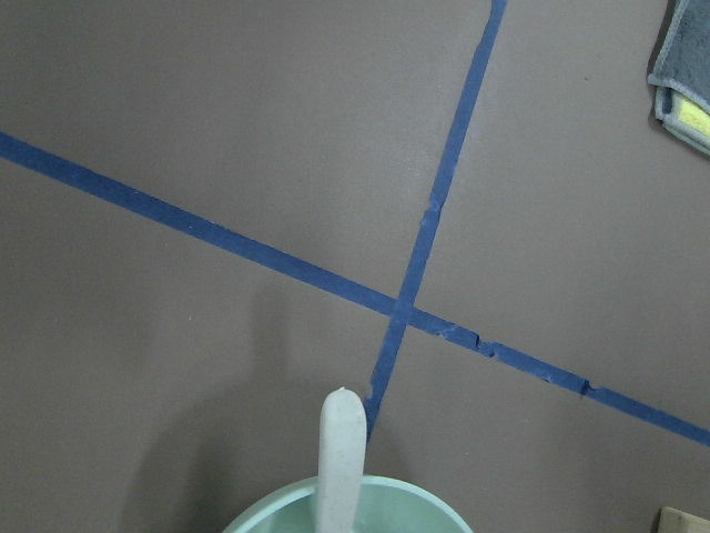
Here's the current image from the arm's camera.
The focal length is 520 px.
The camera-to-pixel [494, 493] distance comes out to 280 millimetres.
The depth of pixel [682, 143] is 353 millimetres.
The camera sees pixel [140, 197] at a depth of 233 millimetres.
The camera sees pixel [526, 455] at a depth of 289 millimetres.
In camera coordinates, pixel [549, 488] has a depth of 292 millimetres.
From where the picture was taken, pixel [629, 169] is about 334 millimetres away.
